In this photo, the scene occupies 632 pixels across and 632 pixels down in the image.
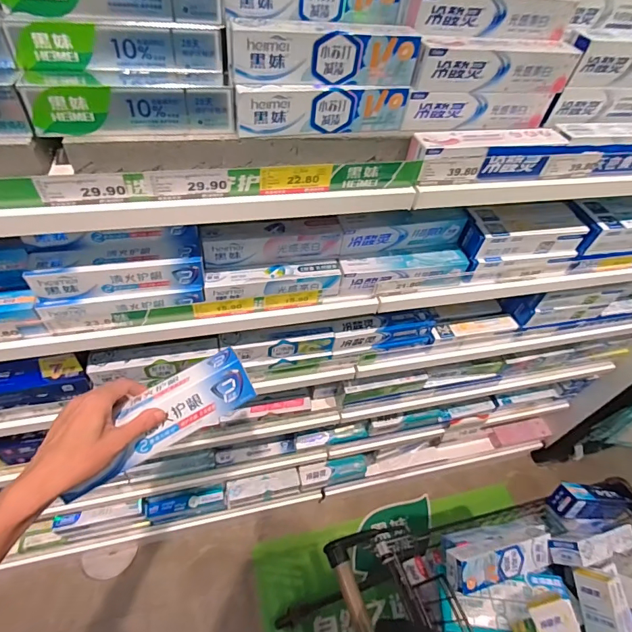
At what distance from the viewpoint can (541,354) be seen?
3.633 ft

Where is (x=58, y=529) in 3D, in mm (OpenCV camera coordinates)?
(-731, 603, 1135)

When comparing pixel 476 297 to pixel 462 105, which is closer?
pixel 462 105

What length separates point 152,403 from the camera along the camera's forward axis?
1.456 feet

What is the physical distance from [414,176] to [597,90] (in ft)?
1.004

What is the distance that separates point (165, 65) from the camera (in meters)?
0.457

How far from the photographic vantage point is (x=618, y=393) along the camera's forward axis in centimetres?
127.8

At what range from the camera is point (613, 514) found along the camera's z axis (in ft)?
3.015

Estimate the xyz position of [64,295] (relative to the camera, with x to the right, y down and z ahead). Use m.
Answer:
(-0.361, -0.031, 0.563)

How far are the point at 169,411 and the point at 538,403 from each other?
1.347m

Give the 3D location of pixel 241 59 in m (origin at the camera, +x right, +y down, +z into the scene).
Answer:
(-0.084, -0.289, 0.439)

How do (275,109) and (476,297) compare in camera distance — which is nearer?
(275,109)

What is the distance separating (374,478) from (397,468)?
9.0cm

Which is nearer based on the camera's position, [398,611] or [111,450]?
[111,450]

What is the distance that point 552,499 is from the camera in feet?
2.717

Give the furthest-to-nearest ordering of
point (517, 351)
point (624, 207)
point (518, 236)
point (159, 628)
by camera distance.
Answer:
point (159, 628) > point (517, 351) > point (624, 207) > point (518, 236)

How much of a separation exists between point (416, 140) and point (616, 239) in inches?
19.23

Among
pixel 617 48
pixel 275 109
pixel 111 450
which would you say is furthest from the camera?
pixel 617 48

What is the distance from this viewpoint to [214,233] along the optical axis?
2.030 ft

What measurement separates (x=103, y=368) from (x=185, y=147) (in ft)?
1.417

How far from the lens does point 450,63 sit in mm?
494

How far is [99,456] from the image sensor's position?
15.40 inches

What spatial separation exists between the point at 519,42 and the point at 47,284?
715 millimetres
